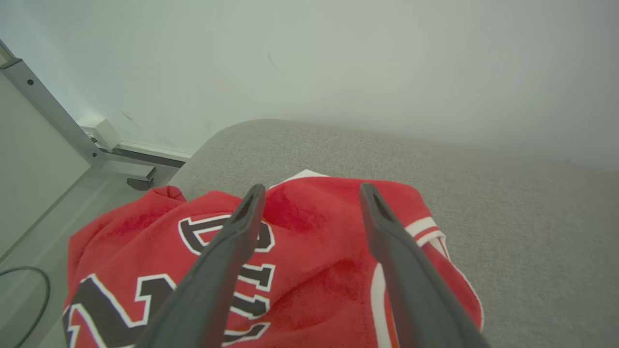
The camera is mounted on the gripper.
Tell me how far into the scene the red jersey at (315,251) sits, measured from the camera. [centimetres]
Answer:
About 14 centimetres
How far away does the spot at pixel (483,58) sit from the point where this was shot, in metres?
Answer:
About 0.33 metres
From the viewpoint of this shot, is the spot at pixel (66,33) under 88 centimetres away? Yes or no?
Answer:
Yes
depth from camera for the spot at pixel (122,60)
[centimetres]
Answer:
About 47 centimetres
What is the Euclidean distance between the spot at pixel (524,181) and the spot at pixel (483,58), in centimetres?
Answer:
About 19 centimetres
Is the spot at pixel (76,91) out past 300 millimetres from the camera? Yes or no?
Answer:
Yes
